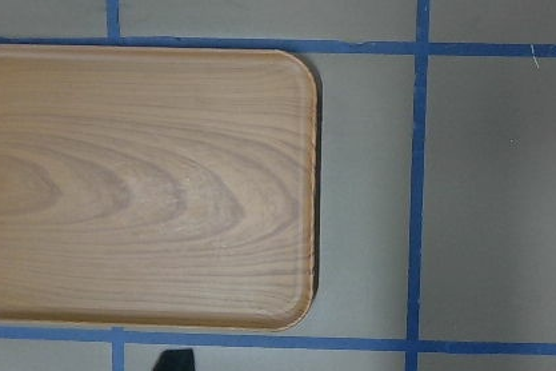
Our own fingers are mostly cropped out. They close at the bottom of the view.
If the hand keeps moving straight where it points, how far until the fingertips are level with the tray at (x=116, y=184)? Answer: Approx. 34.1 centimeters.
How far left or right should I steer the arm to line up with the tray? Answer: Left by 18.7 centimeters.
